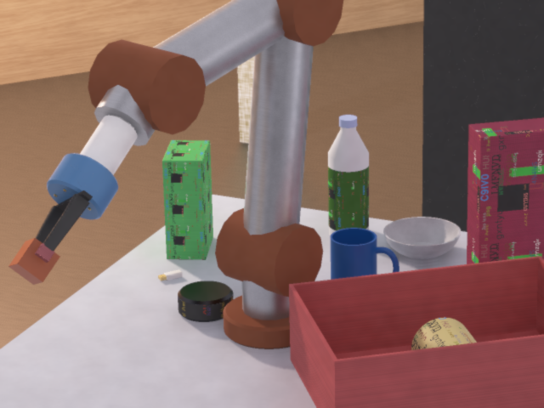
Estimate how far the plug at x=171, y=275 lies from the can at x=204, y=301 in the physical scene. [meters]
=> 0.2 meters
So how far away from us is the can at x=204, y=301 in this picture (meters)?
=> 2.9 meters
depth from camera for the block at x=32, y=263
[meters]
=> 2.5 meters
